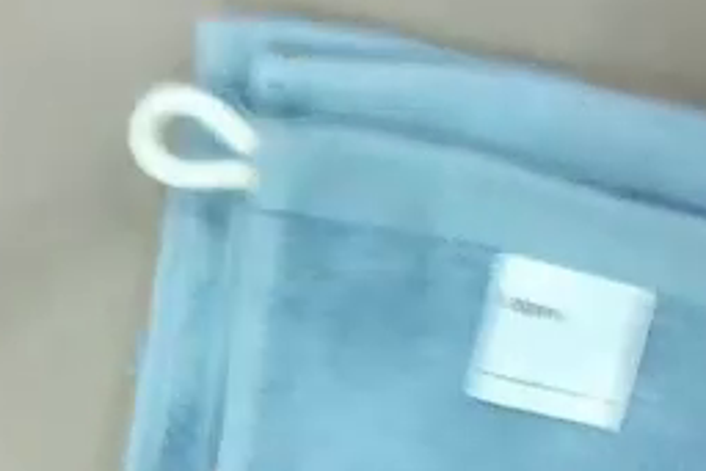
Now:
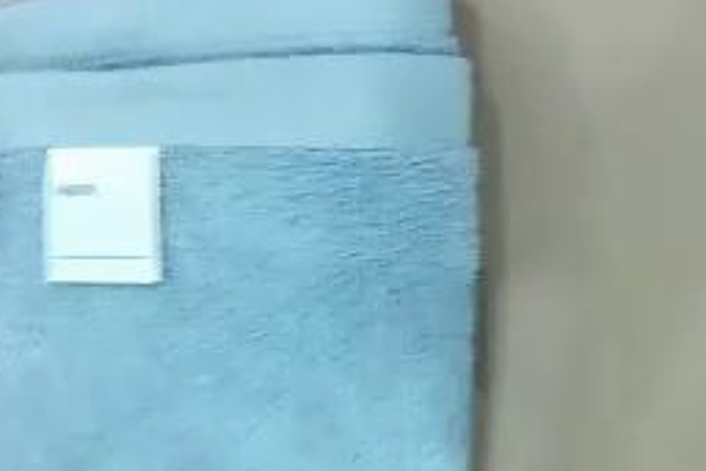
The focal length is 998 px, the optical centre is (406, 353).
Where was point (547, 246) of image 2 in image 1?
out of view
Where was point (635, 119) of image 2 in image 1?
out of view
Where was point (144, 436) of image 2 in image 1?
out of view
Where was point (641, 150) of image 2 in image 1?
out of view
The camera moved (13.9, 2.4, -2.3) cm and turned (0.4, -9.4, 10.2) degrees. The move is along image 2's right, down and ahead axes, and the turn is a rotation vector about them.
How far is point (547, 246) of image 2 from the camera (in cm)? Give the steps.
Same point in image 1: out of view, so can't triangulate
Depth ≈ 21.5 cm
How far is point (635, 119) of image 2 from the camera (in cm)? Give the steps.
Same point in image 1: out of view, so can't triangulate
Depth ≈ 20.4 cm
